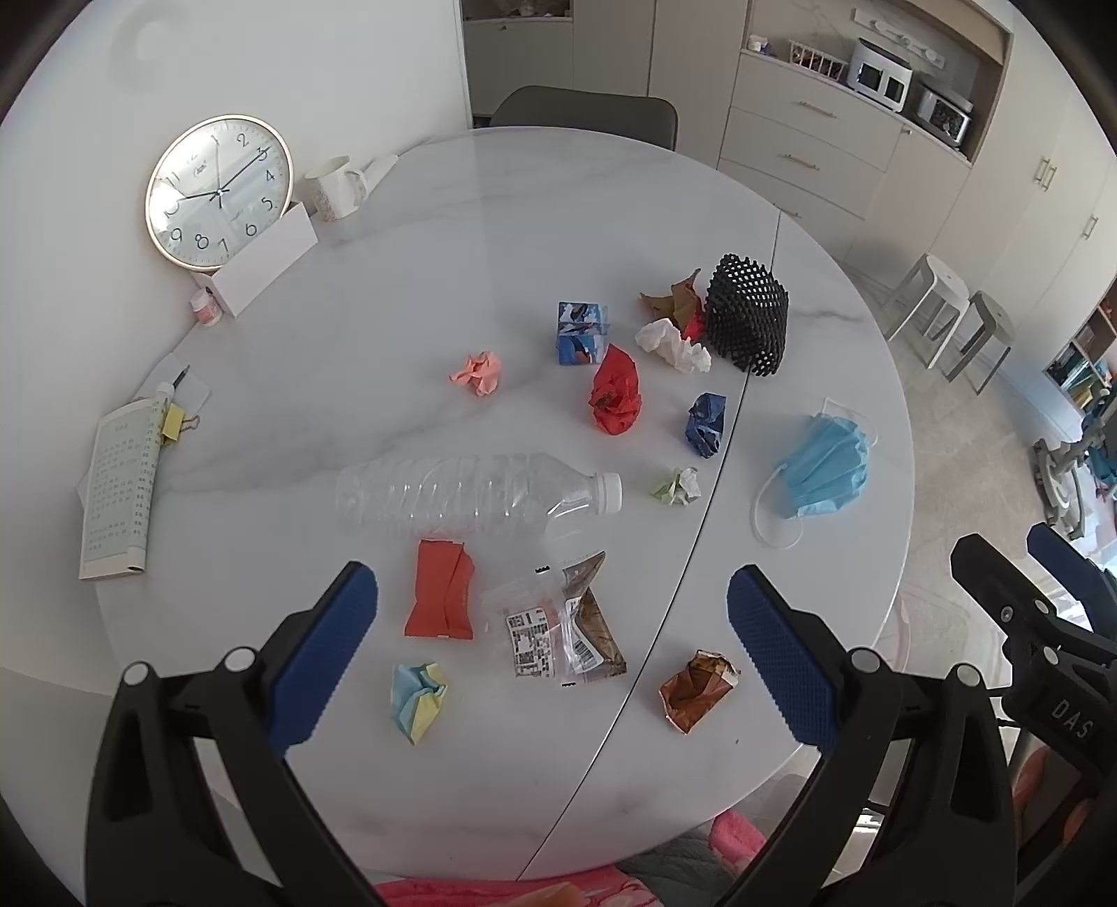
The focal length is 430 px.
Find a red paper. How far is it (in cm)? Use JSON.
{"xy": [614, 398], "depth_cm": 35.6}
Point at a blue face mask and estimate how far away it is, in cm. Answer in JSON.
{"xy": [824, 474], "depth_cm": 33.0}
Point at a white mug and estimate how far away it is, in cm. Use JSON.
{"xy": [339, 187], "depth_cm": 55.6}
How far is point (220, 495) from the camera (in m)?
0.363
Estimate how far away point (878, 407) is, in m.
0.409
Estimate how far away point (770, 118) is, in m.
1.291
